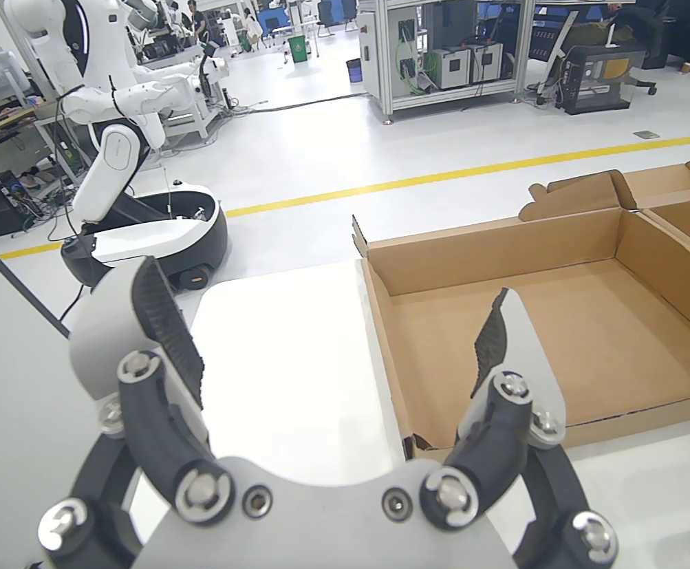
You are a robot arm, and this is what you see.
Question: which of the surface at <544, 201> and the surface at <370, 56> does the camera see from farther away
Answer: The surface at <370, 56>.

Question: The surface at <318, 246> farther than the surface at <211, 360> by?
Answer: 1.30 m.

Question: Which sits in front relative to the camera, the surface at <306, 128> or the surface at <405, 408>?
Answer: The surface at <405, 408>.

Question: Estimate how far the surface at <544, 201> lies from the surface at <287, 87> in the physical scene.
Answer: 4.46 m.

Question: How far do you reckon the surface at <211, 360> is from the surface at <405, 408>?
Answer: 0.25 m.

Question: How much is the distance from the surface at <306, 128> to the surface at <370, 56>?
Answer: 0.80 m.

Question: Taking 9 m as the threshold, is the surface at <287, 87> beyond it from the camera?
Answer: No.

